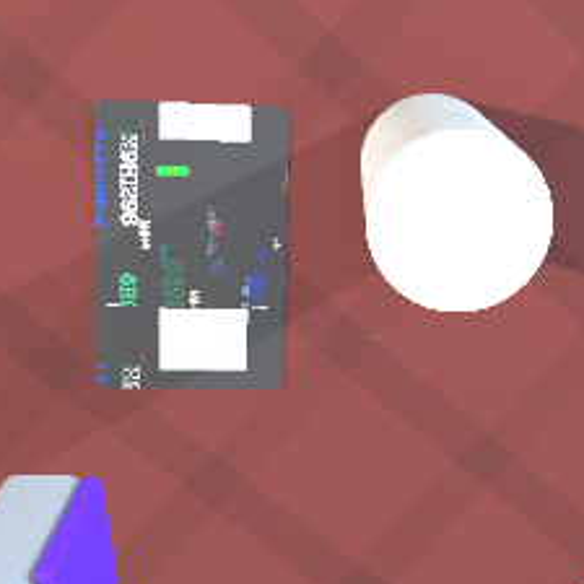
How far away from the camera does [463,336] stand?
288 mm

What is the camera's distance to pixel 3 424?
0.995 feet

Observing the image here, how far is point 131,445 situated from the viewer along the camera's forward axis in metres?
0.304

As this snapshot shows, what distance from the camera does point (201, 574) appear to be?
0.316 m

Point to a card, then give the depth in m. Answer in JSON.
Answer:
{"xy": [190, 245], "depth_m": 0.282}

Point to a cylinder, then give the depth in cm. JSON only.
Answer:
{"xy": [452, 206], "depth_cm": 20.1}

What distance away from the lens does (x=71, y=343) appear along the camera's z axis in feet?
0.966

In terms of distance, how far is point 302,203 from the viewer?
0.278 metres
